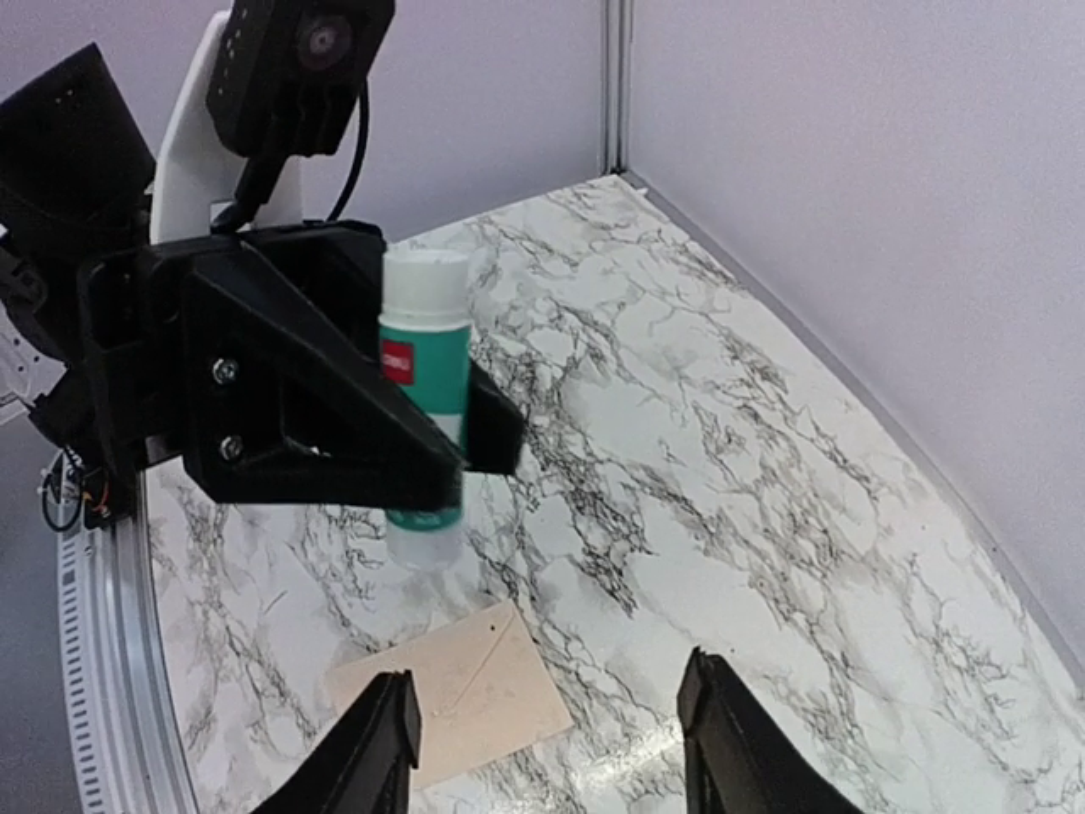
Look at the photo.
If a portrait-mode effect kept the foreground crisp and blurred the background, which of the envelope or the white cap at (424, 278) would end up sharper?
The white cap
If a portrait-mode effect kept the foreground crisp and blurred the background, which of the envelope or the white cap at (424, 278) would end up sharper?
The white cap
